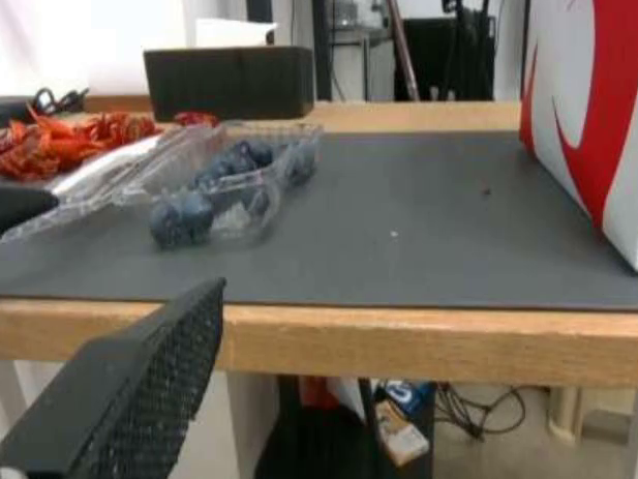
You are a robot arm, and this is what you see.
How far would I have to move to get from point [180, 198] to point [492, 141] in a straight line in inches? 14
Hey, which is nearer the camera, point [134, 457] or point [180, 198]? point [134, 457]
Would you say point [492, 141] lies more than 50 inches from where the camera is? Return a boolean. False
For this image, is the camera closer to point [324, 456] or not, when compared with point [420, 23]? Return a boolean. True
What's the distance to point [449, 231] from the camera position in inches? 13
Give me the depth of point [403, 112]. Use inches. 30
